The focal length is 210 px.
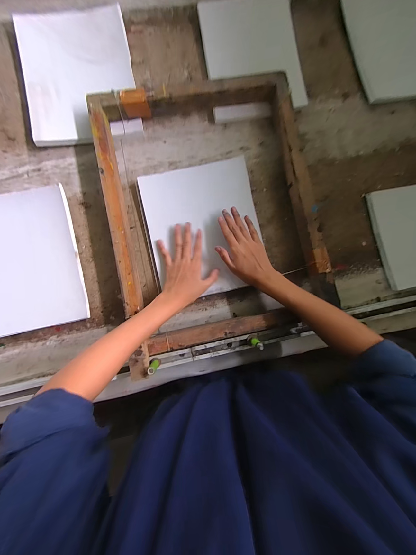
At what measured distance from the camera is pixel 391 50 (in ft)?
1.574

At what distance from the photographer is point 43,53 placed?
16.59 inches

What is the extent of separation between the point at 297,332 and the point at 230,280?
0.169 m

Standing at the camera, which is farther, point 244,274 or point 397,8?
point 397,8

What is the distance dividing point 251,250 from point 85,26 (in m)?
0.590

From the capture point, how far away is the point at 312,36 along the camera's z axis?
495 mm

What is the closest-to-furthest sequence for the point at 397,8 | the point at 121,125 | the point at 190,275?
the point at 190,275
the point at 121,125
the point at 397,8

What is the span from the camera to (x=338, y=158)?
47.6 centimetres

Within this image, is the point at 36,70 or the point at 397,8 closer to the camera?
the point at 36,70

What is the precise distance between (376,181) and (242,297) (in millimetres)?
411

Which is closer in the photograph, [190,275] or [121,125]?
[190,275]

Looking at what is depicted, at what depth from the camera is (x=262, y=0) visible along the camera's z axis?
0.461 m

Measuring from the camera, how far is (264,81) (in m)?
0.421

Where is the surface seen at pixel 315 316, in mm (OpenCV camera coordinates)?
(177, 64, 341)

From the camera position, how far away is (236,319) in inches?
15.43

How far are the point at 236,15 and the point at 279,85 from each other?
0.213 metres

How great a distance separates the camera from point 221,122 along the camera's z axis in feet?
1.518

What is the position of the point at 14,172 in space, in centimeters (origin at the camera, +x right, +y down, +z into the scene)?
(-39.8, -21.6, 42.7)

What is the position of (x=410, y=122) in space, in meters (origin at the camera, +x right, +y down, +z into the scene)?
(0.476, -0.363, 0.487)

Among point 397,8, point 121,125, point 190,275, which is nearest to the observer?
point 190,275

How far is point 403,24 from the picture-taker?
1.567 feet

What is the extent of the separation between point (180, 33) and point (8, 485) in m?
0.791

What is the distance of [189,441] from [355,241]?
0.496 meters
